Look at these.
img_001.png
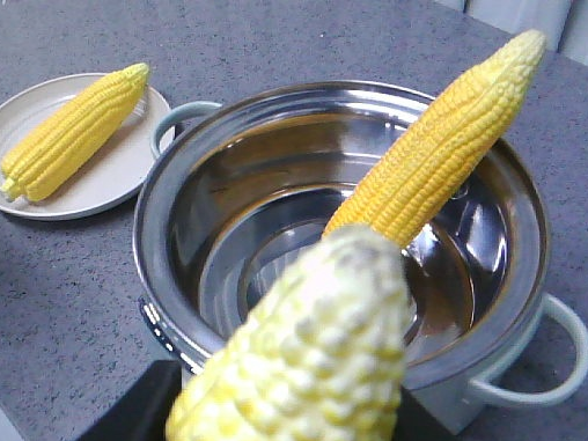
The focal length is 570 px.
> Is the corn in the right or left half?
Left
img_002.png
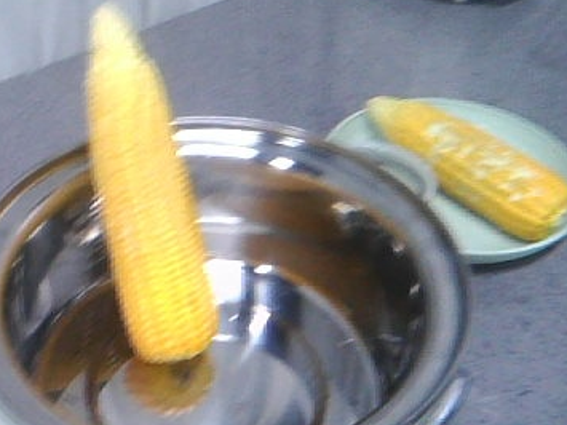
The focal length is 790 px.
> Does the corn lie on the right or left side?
Right
